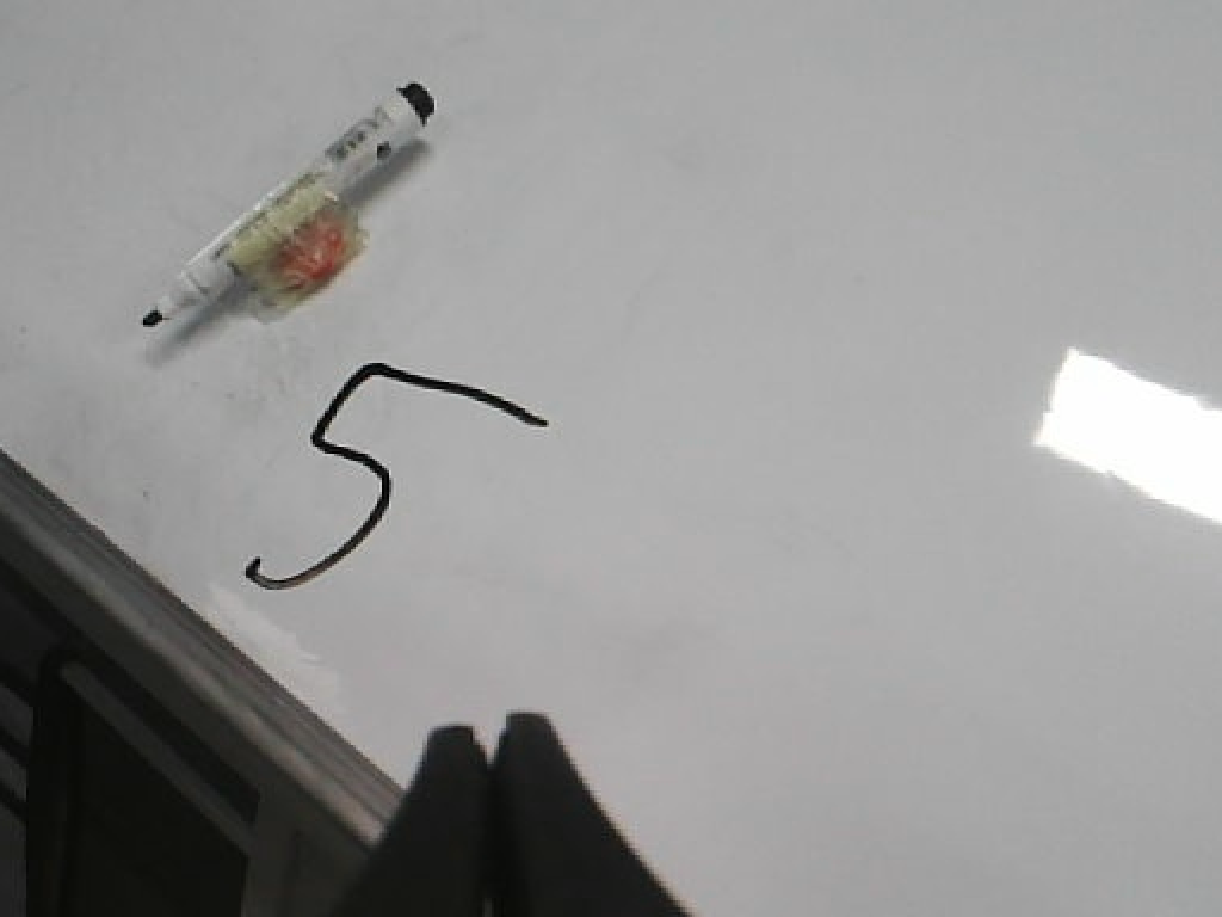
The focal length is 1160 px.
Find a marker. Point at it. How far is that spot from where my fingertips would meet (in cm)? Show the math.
Where the fingertips would meet: at (503, 807), depth ≈ 11.7 cm
Marker: at (299, 235), depth ≈ 42.5 cm
Ahead = object depth - fingertip depth = 42.5 - 11.7 = 30.8 cm
Right of the fingertips ≈ -7.2 cm
Down from the fingertips ≈ -12.5 cm
Straight-line distance = sqrt(ahead^2 + right^2 + down^2) = sqrt(30.8^2 + (-7.2)^2 + (-12.5)^2) = 34.0 cm
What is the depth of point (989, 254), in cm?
34.4
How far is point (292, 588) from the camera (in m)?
0.388
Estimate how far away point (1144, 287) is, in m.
0.326
